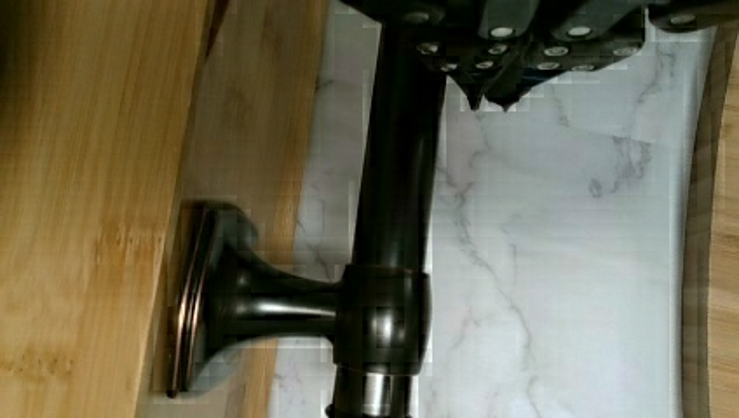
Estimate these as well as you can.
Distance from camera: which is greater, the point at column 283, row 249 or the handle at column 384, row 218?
The point at column 283, row 249
